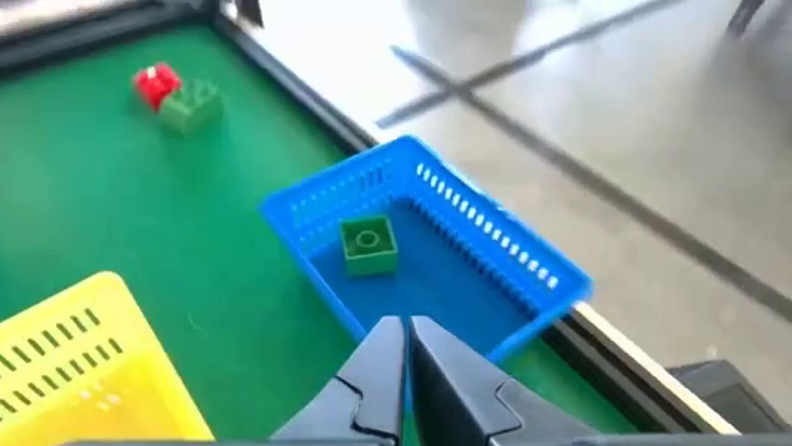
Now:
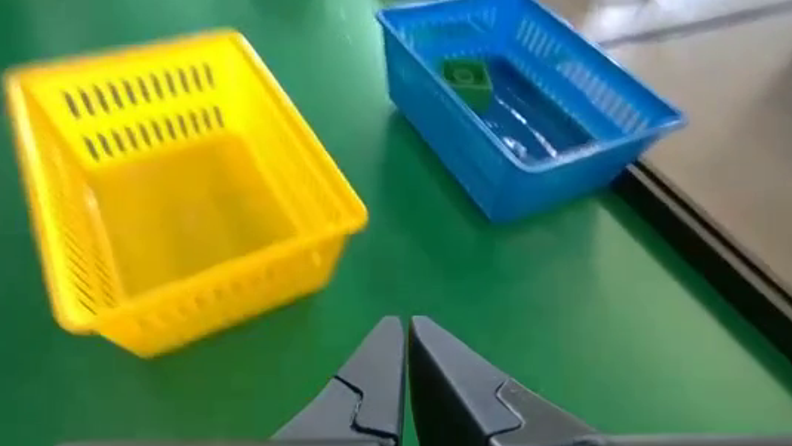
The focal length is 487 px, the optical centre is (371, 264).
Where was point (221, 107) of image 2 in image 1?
[115, 337]
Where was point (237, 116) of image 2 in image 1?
[134, 339]
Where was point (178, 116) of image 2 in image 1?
[69, 361]
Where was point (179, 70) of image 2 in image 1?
[59, 324]
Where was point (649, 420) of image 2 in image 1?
out of view
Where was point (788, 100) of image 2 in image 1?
[727, 72]
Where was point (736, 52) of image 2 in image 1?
[670, 33]
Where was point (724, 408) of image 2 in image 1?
out of view
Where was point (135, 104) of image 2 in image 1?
[17, 370]
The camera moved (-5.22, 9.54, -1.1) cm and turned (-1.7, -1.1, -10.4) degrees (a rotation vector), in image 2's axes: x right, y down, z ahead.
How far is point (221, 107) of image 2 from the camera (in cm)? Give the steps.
Match in image 1: (115, 337)
Lens distortion: small
With the camera's turn undone = (115, 337) rotated by (1.7, 1.1, 10.4) degrees = (120, 276)
Parallax in y = 276 - 107 = 169 px
Pixels from centre = 276 - 264 = 12 px
Depth = (focal length * move down - pixels from centre * move ahead) / parallax = (487 * 9.54 - 12 * (-1.1)) / 169 = (4645.98 - (-13.2)) / 169 = 4659.18 / 169 = 27.6 cm
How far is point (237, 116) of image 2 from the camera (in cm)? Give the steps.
Match in image 1: (134, 339)
Lens distortion: small
With the camera's turn undone = (134, 339) rotated by (1.7, 1.1, 10.4) degrees = (138, 281)
Parallax in y = 281 - 116 = 165 px
Pixels from centre = 281 - 264 = 17 px
Depth = (focal length * move down - pixels from centre * move ahead) / parallax = (487 * 9.54 - 17 * (-1.1)) / 165 = (4645.98 - (-18.7)) / 165 = 4664.68 / 165 = 28.3 cm
